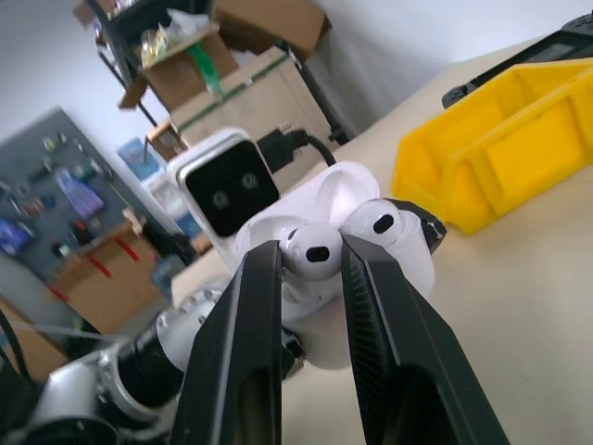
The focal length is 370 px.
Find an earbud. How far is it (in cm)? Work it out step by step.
Position in the image: (311, 246)
Edge pixels: (310, 222), (310, 280)
Span in the image = 280 − 222 = 58 px
Physical span ≈ 1.5 cm
Depth = focal length × physical span / span in the image = 370 × 1.5 / 58 = 9.6 cm
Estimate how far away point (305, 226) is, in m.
0.099
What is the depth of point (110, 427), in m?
0.247
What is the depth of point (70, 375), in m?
0.266
